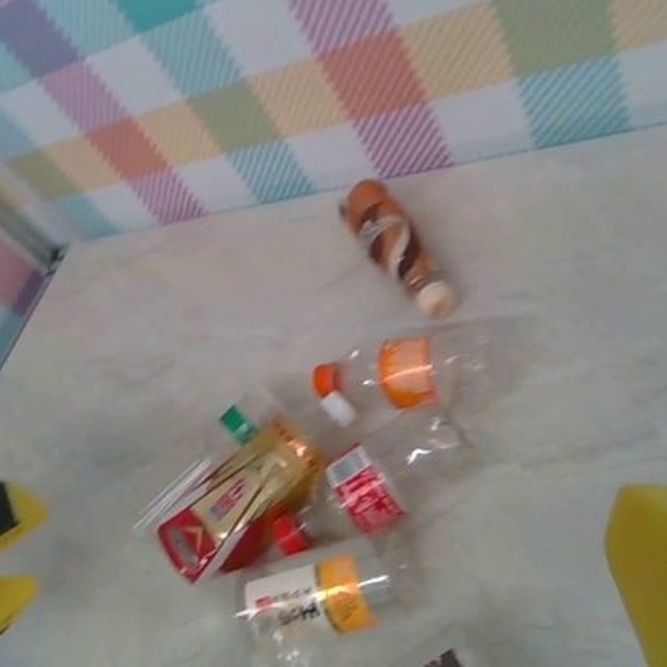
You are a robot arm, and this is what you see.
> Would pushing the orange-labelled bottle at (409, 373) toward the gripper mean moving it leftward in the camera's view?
yes
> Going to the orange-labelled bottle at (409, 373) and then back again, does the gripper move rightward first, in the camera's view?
yes
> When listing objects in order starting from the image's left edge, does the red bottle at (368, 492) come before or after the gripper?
after
